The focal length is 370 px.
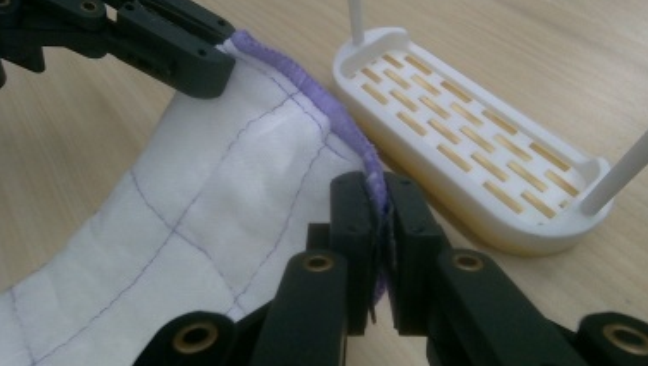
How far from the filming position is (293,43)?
0.277 meters

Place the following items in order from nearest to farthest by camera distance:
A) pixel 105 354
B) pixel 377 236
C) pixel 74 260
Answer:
pixel 377 236 < pixel 105 354 < pixel 74 260

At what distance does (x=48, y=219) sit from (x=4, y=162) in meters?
0.067

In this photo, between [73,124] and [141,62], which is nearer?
[141,62]

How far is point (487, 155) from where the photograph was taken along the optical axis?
0.194m

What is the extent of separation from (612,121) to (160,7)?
240 mm

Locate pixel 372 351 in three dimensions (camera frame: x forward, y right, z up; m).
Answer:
(0.166, 0.021, -0.075)

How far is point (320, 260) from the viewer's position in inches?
2.82

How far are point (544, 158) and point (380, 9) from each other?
0.171 metres

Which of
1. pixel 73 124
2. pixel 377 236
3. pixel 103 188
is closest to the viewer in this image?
pixel 377 236

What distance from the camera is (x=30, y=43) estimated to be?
0.126 m

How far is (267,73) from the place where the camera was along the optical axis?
5.37 inches

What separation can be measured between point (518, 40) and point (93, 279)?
0.298m

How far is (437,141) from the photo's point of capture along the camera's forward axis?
20.2cm

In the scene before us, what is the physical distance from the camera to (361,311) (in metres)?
0.077

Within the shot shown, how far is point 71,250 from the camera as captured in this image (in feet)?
0.688

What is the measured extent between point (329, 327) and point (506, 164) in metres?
0.167

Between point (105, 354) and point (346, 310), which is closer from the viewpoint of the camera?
point (346, 310)

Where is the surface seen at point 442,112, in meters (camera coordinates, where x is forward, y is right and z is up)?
(0.212, 0.068, 0.041)

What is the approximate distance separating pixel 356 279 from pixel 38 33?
0.131m

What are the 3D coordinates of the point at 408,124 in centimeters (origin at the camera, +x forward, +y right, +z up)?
(21.0, 4.8, 3.3)

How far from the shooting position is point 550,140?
190mm

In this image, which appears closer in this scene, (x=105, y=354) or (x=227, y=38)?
(x=227, y=38)
